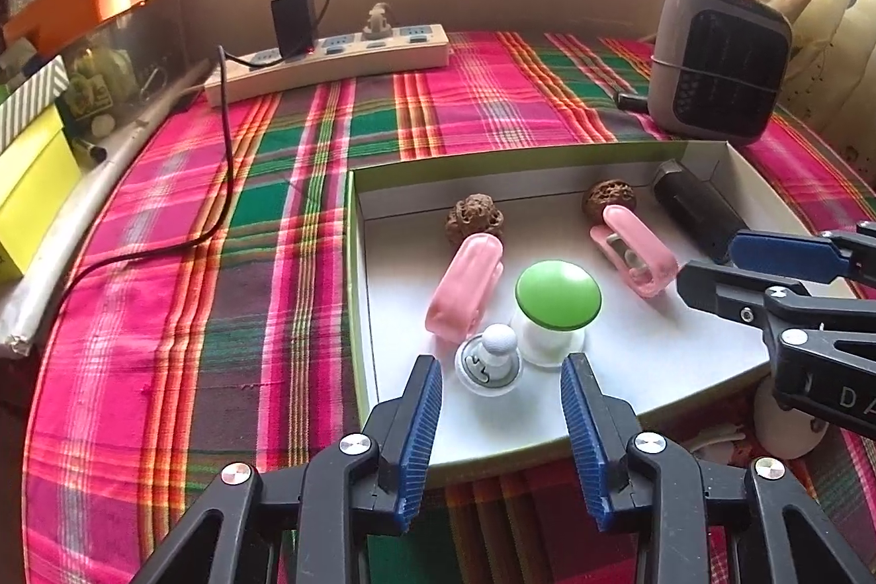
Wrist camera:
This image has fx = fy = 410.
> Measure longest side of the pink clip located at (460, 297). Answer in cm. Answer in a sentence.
The length of the pink clip located at (460, 297) is about 4.8 centimetres.
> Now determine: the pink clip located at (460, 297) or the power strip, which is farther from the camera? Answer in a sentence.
Seen from the camera, of the pink clip located at (460, 297) and the power strip the further one is the power strip.
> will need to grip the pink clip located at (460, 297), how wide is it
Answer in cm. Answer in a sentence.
The breadth of the pink clip located at (460, 297) is about 2.0 centimetres.
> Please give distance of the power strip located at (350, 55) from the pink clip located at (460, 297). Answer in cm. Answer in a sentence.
Taking depth into account, the power strip located at (350, 55) and the pink clip located at (460, 297) are 29.8 centimetres apart.
